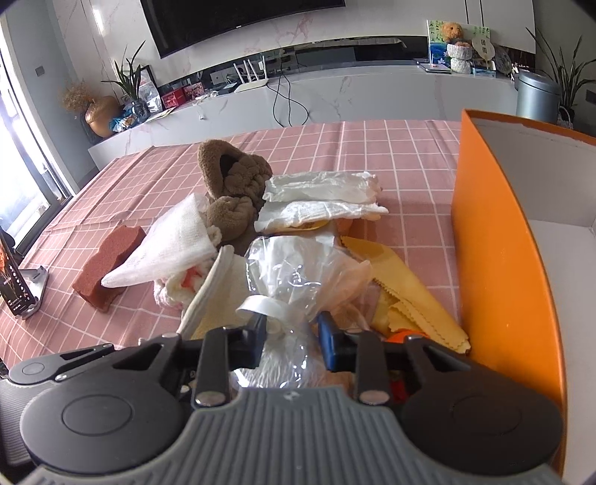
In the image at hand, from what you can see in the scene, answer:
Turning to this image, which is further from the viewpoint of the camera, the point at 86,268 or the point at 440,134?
the point at 440,134

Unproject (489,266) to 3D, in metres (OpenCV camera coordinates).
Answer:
(0.112, 0.009, 0.132)

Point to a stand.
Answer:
(38, 281)

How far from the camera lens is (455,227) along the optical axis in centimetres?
23.4

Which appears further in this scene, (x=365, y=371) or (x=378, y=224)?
(x=378, y=224)

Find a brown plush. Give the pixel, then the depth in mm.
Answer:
[231, 175], 272 mm

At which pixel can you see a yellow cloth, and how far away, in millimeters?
(402, 294), 196 millimeters

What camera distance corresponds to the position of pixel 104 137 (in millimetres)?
1829

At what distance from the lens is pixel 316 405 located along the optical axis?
2.42 inches

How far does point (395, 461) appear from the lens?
45mm

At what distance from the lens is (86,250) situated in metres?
0.388

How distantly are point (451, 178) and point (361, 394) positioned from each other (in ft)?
1.057

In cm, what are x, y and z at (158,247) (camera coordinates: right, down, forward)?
(-10.9, -0.3, 20.6)

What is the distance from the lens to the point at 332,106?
4.338 ft

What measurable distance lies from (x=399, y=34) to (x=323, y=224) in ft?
5.174

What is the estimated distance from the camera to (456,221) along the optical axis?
228 mm

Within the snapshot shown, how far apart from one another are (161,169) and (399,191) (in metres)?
0.474

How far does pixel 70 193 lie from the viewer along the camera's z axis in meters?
1.967

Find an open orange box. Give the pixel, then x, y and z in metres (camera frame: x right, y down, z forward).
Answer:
[495, 261], at (0.109, 0.005, 0.123)

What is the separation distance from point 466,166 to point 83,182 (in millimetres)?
2869
